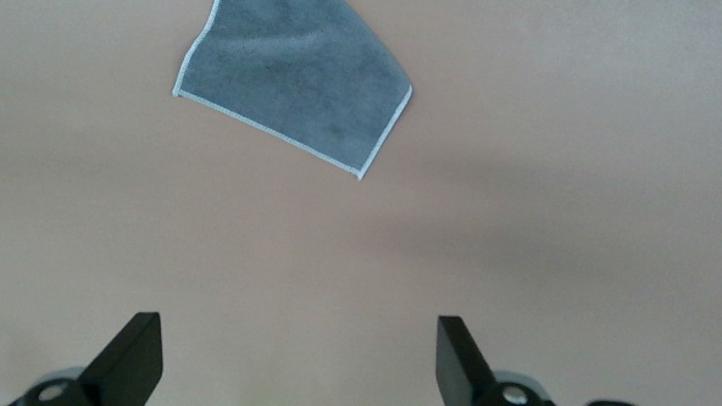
**Question:** Please report the up or down distance, in the wrist camera image, between the gripper's pointing line and the towel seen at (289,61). In inches, please.
**Answer:** up 4.7

**Question:** Looking down the gripper's axis, how far ahead of the tips is the towel? In inches, please.
**Answer:** 15.1

**Question:** How far does the towel sit to either side of the jaws? In inches, please.
**Answer:** left 1.4

